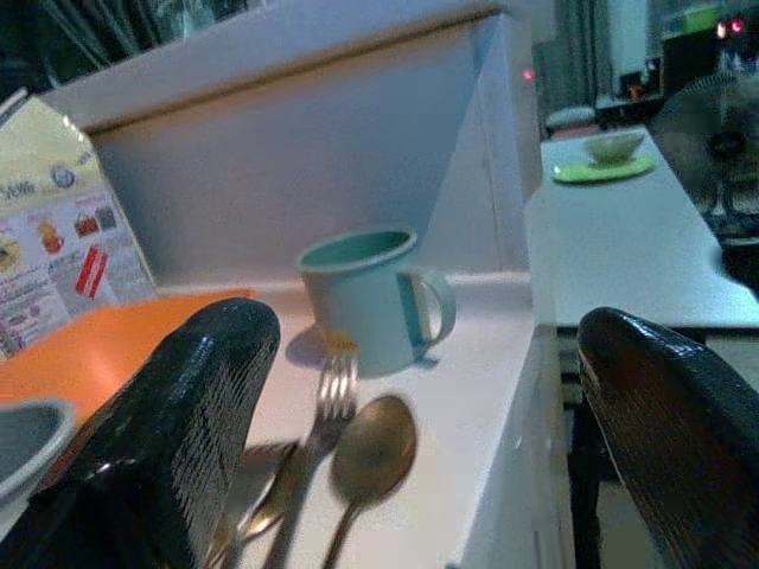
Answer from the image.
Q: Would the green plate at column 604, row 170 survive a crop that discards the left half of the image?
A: yes
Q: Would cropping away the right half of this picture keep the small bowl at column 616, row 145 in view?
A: no
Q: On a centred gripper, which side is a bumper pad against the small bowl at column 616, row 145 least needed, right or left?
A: left
